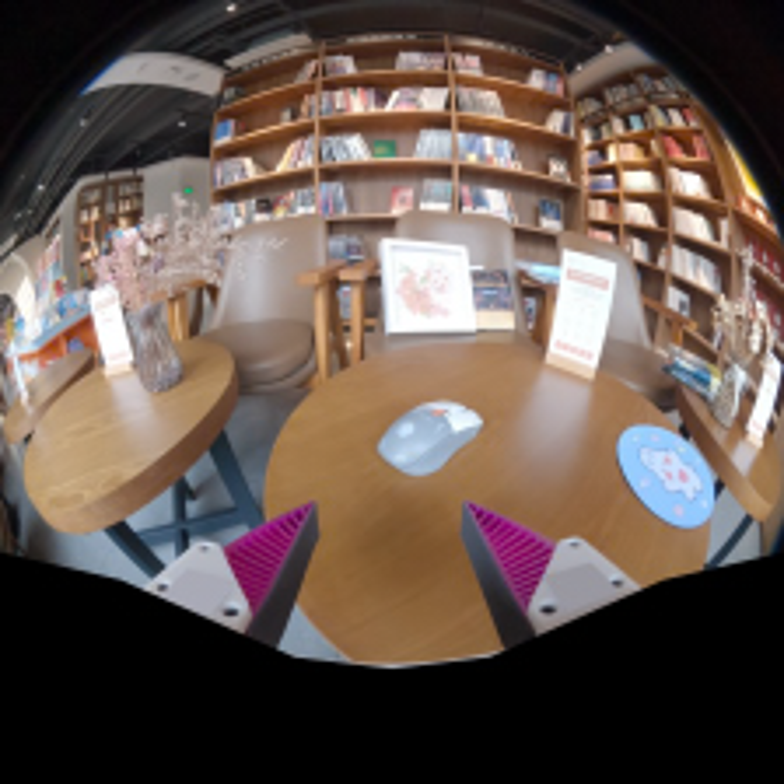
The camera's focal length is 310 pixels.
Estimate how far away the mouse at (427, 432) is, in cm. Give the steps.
Actual span ≈ 6.2 cm
Edge pixels: (410, 413), (450, 458)
Apparent span = sqrt((450 - 410)^2 + (458 - 413)^2) = 60 px
Depth = focal length * actual span / apparent span = 310 * 6.2 / 60 = 32.0 cm
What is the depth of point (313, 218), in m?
1.03
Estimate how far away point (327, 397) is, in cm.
42.4
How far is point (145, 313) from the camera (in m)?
0.36
